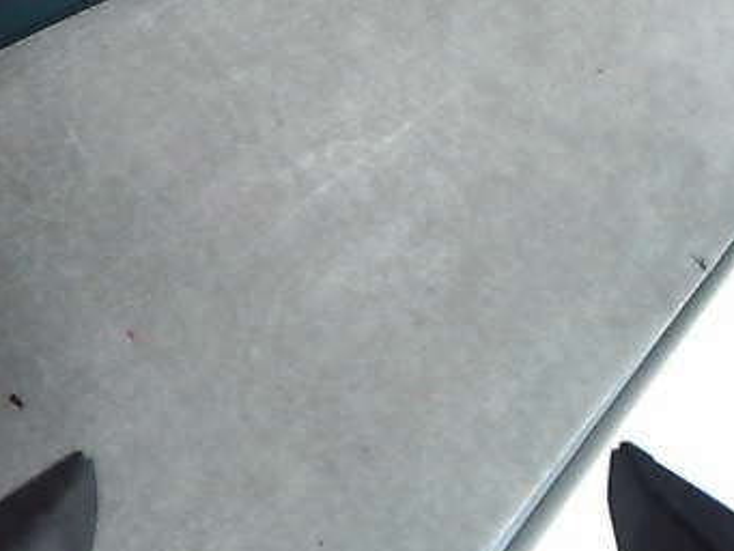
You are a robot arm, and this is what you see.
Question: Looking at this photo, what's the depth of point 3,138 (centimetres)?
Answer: 33.8 centimetres

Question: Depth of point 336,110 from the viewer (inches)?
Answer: 16.0 inches

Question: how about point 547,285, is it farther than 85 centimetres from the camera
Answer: no

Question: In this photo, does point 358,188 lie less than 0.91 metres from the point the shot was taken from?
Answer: yes

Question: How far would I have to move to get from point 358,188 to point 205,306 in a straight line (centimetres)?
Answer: 8.6 centimetres

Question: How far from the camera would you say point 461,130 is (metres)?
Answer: 0.434 metres

